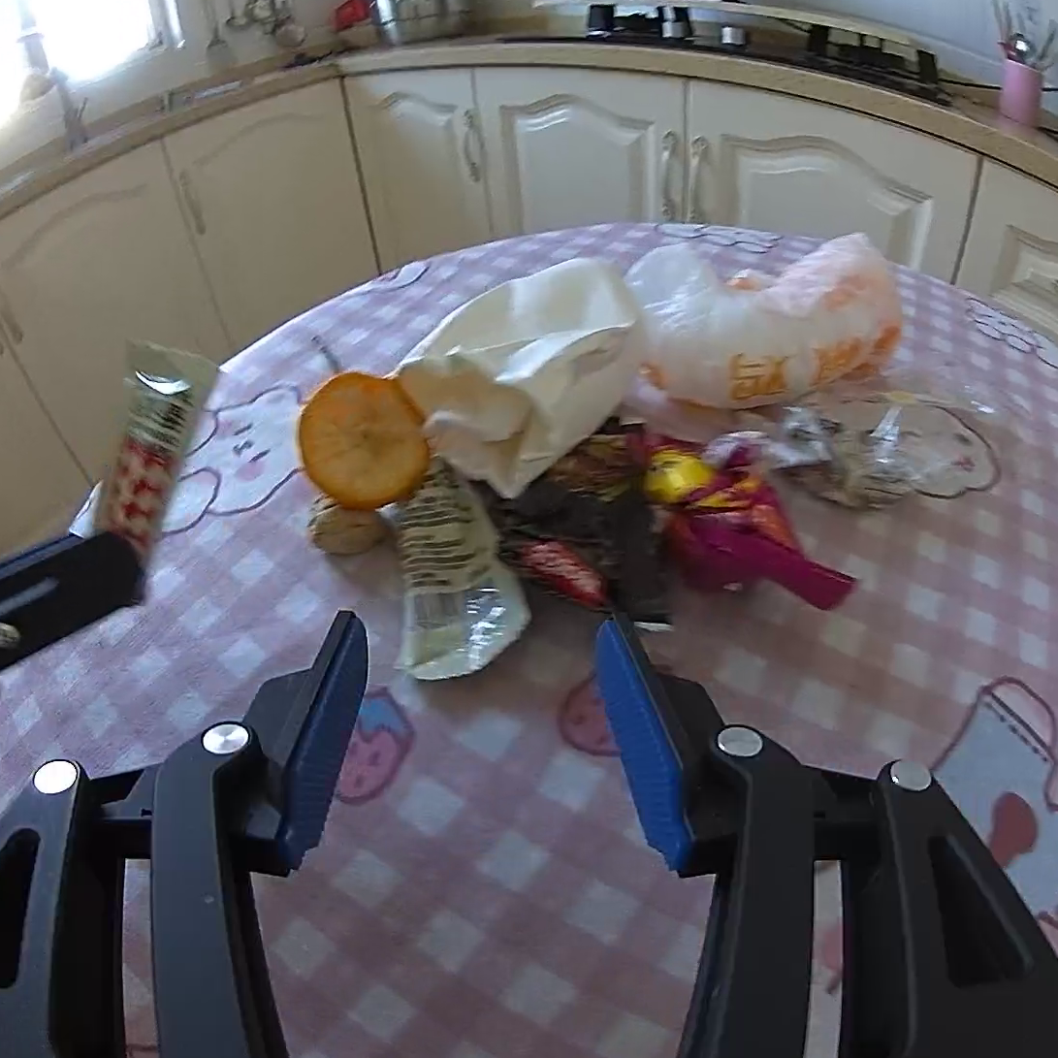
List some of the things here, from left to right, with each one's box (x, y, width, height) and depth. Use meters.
orange half: [298, 371, 132, 139], 0.177 m
walnut: [307, 495, 84, 60], 0.180 m
white plastic bag: [398, 258, 245, 239], 0.153 m
black plastic wrapper: [476, 419, 193, 208], 0.164 m
white plastic bag: [626, 234, 275, 173], 0.192 m
clear plastic wrapper: [706, 367, 316, 142], 0.166 m

